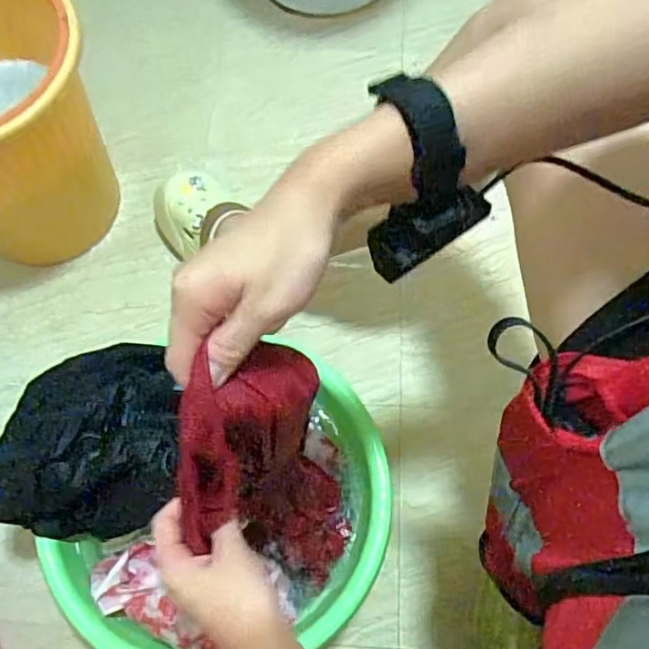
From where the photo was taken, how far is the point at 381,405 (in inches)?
30.74

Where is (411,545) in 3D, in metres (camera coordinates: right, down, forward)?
(0.106, 0.271, 0.716)

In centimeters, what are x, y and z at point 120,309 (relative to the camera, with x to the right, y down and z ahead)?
(-28.4, -1.9, 82.9)

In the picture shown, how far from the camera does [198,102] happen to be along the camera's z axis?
1.011 m

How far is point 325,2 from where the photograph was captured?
3.354 feet

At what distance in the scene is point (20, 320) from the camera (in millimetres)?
813

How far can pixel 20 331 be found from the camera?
31.81 inches

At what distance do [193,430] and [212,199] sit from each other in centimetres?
55.7

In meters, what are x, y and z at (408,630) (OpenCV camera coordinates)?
(0.098, 0.356, 0.669)

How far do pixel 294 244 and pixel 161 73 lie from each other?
0.853 m

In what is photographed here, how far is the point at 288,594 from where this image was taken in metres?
0.609

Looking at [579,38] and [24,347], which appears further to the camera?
[24,347]

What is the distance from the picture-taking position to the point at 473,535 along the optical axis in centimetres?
71.8

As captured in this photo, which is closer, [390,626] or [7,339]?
[390,626]

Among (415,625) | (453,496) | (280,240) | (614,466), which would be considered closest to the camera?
(280,240)

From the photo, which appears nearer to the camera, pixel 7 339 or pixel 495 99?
pixel 495 99

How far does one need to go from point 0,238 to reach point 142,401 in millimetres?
361

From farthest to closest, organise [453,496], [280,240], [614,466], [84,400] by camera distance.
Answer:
[453,496] → [84,400] → [614,466] → [280,240]

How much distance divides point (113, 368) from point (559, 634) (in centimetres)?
48.1

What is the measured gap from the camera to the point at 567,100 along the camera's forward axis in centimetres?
32.3

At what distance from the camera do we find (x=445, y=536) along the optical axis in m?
0.718

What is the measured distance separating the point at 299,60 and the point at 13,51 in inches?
16.94

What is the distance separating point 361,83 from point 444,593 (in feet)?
2.581
